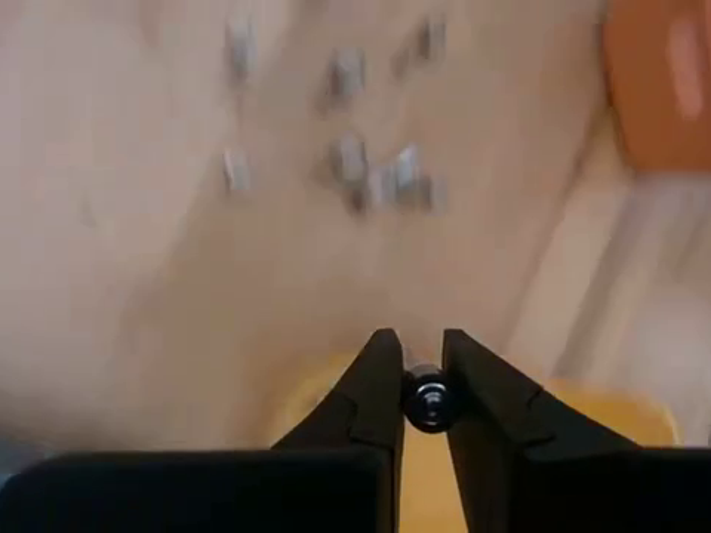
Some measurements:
[request] Let me know the depth of the small battery located at (424, 400). No need to be exact. Reply in plain English.
[reply] Seen from the camera, the small battery located at (424, 400) lies at a depth of 9 cm.
[request] What's the distance to the spot at (283, 357) from the camera position? No need to be exact. Reply in plain English.
[reply] The estimated depth of the spot at (283, 357) from the camera is 25 cm.
[request] Let me check the distance from the small battery located at (424, 400) to the spot at (403, 147). No need to be exact. Reply in plain English.
[reply] Measured point to point, the small battery located at (424, 400) and the spot at (403, 147) are 20 cm apart.
[request] camera to the spot at (513, 502) distance pls
No need to be exact. Reply in plain English.
[reply] The image puts the spot at (513, 502) at a depth of 6 cm.
[request] Estimate the camera's range to the spot at (200, 287). No need to be exact. Reply in plain English.
[reply] Seen from the camera, the spot at (200, 287) lies at a depth of 24 cm.
